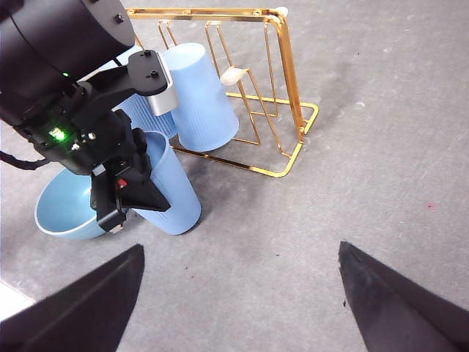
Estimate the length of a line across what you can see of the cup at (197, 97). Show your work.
Actual size ≈ 12.5 cm
Edge pixels: (180, 44), (214, 148)
Size in the image = √((214 − 180)² + (148 − 44)²) = 109 px
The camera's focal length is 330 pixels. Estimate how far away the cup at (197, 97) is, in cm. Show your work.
Distance = focal length × actual size / size in the image = 330 × 12.5 / 109 = 37.8 cm
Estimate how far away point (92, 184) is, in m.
0.280
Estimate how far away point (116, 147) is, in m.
0.277
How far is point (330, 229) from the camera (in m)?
0.349
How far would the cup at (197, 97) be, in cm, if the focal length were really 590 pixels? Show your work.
Distance = focal length × actual size / size in the image = 590 × 12.5 / 109 = 67.7 cm
